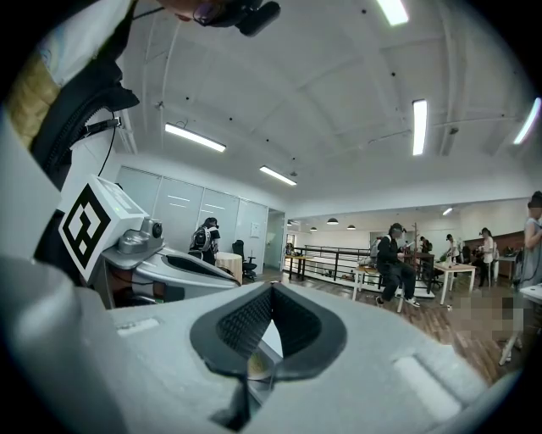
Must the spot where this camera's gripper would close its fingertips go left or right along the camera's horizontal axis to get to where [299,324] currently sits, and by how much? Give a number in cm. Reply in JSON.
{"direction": "right", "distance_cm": 2.4}

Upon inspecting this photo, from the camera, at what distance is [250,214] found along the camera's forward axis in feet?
12.845

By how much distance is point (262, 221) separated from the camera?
416.5cm

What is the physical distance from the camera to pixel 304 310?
0.214 ft

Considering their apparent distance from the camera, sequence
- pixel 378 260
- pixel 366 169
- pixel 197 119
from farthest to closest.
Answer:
pixel 366 169 → pixel 197 119 → pixel 378 260

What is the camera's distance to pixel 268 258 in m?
4.513

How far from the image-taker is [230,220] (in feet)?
11.445

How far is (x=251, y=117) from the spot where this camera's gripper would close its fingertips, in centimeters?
308.6

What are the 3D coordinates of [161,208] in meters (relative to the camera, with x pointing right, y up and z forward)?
(-2.536, 0.190, 2.354)

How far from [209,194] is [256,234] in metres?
1.815

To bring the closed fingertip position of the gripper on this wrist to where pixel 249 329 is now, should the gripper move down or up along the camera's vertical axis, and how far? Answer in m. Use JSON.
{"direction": "down", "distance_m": 0.022}

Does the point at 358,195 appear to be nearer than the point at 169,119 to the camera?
No

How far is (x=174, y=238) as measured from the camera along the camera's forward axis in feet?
8.155

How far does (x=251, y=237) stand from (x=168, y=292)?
12.643 feet

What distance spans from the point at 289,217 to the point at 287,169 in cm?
177.9

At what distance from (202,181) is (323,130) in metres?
3.192

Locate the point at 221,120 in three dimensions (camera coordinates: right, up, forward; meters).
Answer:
(-1.138, 2.135, 2.313)

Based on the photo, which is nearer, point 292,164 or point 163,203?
point 163,203

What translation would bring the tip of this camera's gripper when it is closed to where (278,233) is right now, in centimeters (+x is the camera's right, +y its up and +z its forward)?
(20.5, -56.0, 466.6)

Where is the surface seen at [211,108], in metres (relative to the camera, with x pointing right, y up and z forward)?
(-1.256, 2.227, 1.977)

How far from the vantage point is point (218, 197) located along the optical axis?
3.336 m

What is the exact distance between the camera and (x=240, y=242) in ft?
11.276

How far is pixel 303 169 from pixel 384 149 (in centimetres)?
236.2

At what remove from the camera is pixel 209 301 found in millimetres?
61

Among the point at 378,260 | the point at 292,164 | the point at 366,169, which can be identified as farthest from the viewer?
the point at 292,164

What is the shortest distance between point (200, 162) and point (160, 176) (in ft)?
3.617

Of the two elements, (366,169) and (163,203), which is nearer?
(163,203)
